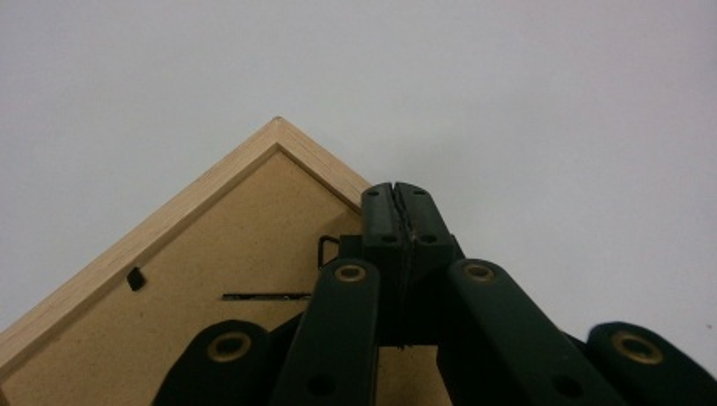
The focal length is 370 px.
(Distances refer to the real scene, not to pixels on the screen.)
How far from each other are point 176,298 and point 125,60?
14.7 centimetres

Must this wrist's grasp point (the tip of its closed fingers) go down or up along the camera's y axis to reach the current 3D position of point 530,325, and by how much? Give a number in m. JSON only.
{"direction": "down", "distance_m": 0.018}

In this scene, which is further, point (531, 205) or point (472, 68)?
point (472, 68)

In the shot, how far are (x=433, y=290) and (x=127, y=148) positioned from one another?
0.155 metres

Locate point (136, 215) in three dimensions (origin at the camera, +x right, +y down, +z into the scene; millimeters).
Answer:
(-92, 5, 150)

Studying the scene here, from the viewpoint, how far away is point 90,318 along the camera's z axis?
4.43 inches

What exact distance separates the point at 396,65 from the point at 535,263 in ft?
0.372

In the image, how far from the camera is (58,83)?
18.7 centimetres

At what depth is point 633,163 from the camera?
0.500 ft

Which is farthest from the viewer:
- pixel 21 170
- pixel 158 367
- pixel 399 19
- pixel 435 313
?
pixel 399 19

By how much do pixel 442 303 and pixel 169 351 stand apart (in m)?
0.081

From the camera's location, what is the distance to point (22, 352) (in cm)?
10.2

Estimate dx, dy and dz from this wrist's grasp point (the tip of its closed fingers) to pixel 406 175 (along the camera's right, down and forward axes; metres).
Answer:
(0.010, -0.014, 0.042)

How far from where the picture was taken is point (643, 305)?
0.126 metres

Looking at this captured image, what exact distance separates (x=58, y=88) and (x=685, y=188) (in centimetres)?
29.2

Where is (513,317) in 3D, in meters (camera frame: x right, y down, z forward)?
(0.026, 0.019, 0.061)

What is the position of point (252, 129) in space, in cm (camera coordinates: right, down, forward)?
(-4.9, -3.4, 16.8)

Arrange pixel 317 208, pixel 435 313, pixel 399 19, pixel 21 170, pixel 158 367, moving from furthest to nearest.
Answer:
pixel 399 19
pixel 21 170
pixel 317 208
pixel 158 367
pixel 435 313

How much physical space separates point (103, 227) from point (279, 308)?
0.089 meters

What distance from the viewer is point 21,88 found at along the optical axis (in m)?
0.187

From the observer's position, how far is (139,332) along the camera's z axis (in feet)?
0.360

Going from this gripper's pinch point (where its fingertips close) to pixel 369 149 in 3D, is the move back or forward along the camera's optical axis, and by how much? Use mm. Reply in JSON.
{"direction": "forward", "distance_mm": 49}

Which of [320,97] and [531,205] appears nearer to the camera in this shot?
[531,205]

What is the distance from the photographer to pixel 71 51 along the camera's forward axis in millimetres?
199

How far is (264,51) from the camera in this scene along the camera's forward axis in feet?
0.631

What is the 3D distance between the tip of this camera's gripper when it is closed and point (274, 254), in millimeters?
45

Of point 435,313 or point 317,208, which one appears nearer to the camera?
point 435,313
